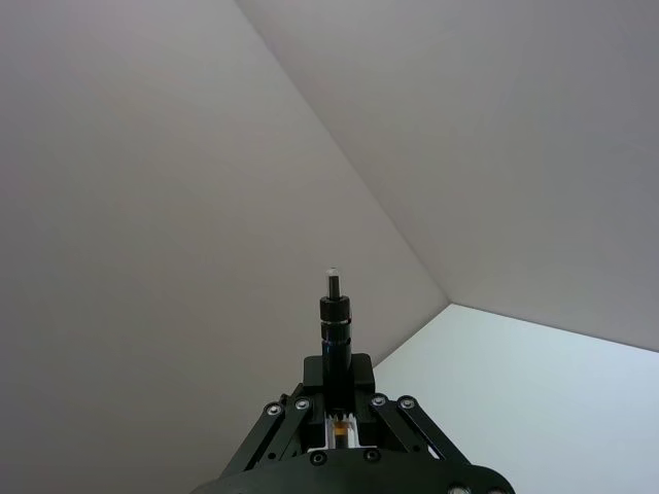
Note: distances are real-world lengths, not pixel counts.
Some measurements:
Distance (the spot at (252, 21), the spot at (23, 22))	360 millimeters
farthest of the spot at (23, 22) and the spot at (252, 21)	The spot at (252, 21)
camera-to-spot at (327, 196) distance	775 millimeters
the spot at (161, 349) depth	682 millimeters
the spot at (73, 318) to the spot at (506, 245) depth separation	113 millimeters
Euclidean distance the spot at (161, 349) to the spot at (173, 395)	84 millimeters
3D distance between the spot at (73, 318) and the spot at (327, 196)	477 millimeters
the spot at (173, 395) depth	690 millimeters
